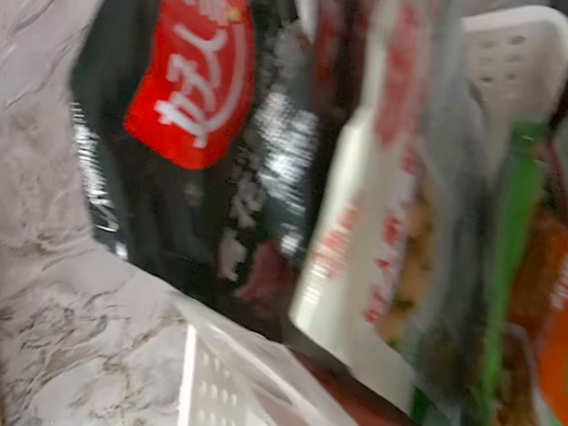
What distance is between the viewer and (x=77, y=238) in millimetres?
465

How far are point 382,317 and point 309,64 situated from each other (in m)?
0.089

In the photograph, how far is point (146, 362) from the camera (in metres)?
0.407

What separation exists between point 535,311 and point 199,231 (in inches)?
5.84

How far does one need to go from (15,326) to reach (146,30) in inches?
13.63

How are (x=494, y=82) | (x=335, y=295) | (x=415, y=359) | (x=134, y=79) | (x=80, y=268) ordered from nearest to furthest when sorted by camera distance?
(x=335, y=295) → (x=134, y=79) → (x=415, y=359) → (x=494, y=82) → (x=80, y=268)

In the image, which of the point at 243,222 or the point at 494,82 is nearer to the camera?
the point at 243,222

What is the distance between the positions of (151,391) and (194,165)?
0.779 feet

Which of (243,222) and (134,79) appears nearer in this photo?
(134,79)

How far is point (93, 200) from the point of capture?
0.188 meters

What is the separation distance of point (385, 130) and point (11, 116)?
19.82 inches

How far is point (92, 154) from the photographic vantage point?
18.4 cm

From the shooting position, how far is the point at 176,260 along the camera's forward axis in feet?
0.699

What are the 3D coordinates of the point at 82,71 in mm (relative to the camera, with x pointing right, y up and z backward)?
(-71, 46, -182)

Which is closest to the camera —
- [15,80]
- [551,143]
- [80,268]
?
[551,143]

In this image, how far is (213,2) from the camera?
232mm

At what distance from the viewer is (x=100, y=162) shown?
7.28 inches

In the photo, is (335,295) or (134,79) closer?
(335,295)

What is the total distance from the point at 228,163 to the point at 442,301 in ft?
0.342

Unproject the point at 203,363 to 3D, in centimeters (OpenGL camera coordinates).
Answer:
(-5.0, -8.2, -32.3)

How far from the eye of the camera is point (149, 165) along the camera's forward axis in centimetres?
20.1

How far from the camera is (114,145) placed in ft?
0.621

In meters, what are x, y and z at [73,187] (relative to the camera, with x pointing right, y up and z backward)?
(-0.199, 0.023, -0.489)
